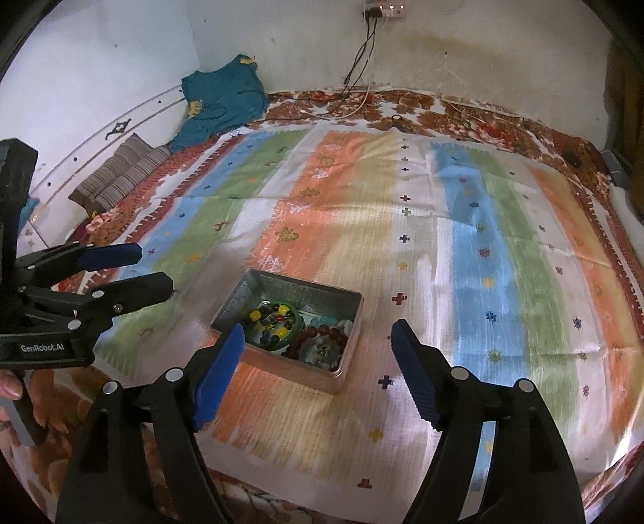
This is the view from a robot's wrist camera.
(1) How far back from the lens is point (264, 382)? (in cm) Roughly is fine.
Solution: 25
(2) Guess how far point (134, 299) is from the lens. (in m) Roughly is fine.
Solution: 0.10
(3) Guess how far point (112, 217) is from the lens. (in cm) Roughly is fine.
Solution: 52
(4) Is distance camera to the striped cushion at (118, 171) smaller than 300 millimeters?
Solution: no
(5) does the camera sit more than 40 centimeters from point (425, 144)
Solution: yes
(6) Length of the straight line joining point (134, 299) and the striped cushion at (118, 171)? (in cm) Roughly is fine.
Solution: 88
